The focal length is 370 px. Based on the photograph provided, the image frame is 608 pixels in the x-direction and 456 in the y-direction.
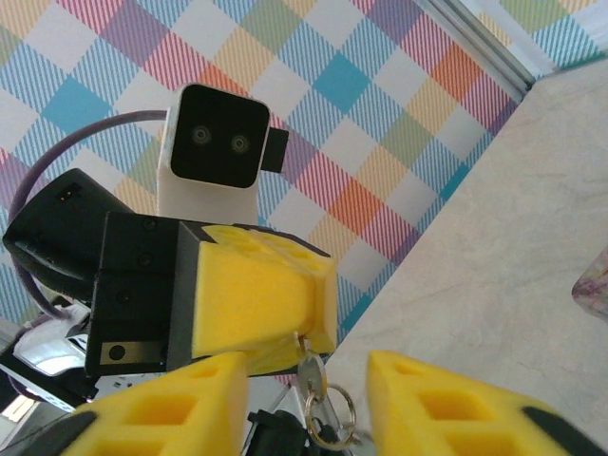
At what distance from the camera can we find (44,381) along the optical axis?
0.413 metres

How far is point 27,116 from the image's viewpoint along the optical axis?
2.132ft

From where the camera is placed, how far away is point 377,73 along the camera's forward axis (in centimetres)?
74.1

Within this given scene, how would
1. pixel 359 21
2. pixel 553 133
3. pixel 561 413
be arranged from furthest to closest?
pixel 359 21 > pixel 553 133 > pixel 561 413

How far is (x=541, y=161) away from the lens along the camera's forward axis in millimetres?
553

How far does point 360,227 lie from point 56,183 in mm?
627

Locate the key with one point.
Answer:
[309, 369]

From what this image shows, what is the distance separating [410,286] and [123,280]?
56.0cm

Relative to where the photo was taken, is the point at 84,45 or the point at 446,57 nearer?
the point at 84,45

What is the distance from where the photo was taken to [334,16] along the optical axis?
2.341 feet

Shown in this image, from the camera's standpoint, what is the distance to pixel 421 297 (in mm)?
597

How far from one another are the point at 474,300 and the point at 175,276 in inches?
17.65

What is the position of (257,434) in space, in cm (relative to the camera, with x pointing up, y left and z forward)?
(-24.0, 4.9, 43.3)

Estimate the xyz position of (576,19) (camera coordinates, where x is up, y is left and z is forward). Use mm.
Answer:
(339, -446, 598)

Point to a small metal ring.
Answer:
(330, 418)

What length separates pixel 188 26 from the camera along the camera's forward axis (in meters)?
0.674

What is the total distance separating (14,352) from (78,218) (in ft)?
0.990

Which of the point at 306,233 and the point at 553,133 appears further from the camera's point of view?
the point at 306,233

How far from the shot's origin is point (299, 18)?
27.69 inches
